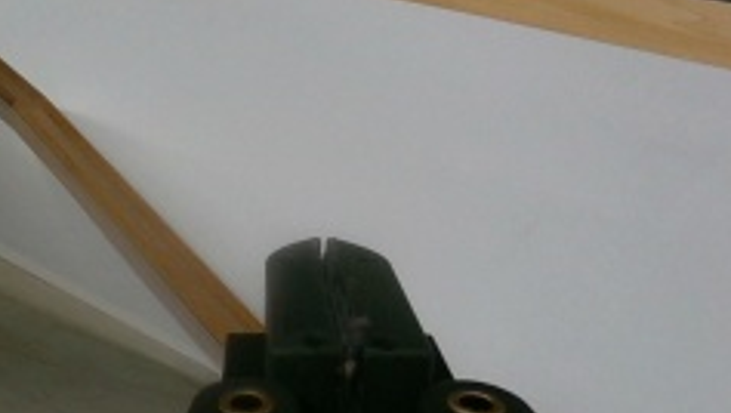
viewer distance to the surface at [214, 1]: 15.0 inches.
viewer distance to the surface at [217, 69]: 13.1 inches.
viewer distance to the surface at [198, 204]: 10.5 inches.
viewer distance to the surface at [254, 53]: 13.5 inches.
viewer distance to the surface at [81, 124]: 12.0 inches.
